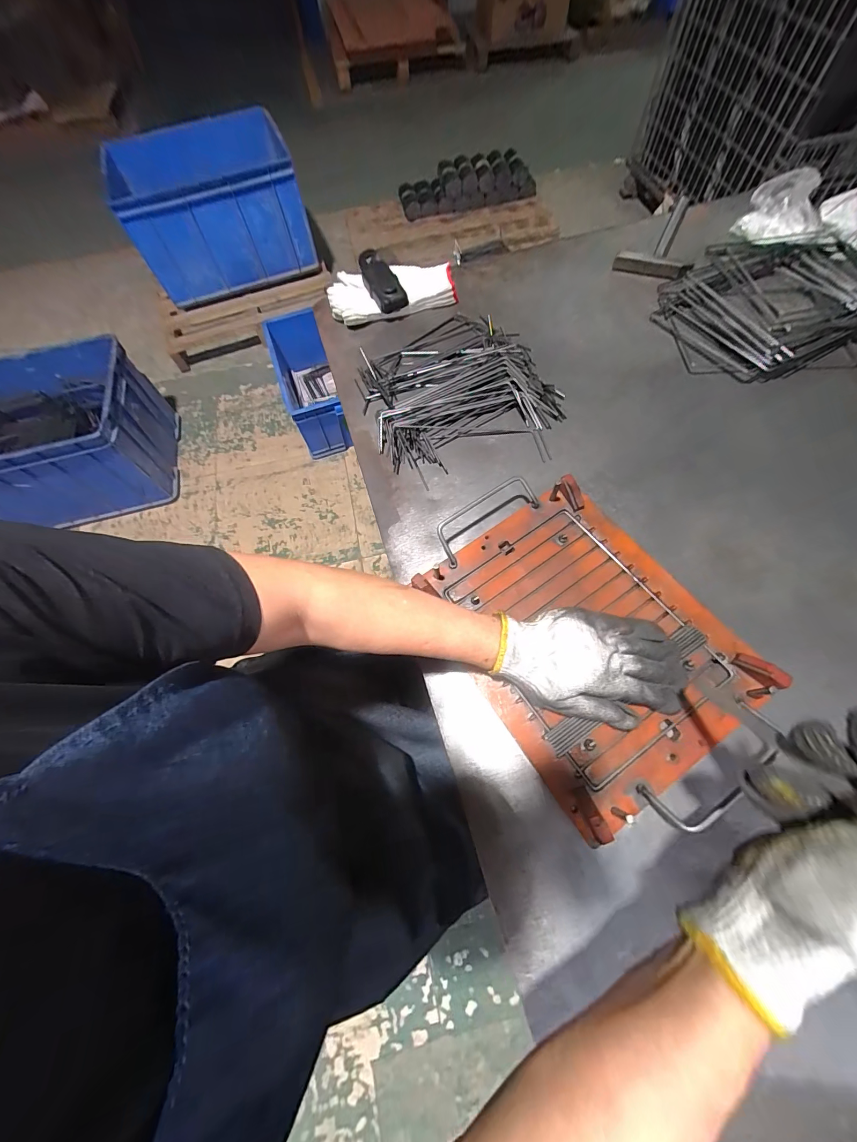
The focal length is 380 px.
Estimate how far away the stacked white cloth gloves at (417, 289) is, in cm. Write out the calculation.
Edges: (328, 303), (453, 280)
True span ~ 21.8 cm
Apparent span = sqrt((453 - 328)**2 + (303 - 280)**2) = 127 px
Distance = focal length * true span / apparent span = 380 * 21.8 / 127 = 65.2 cm
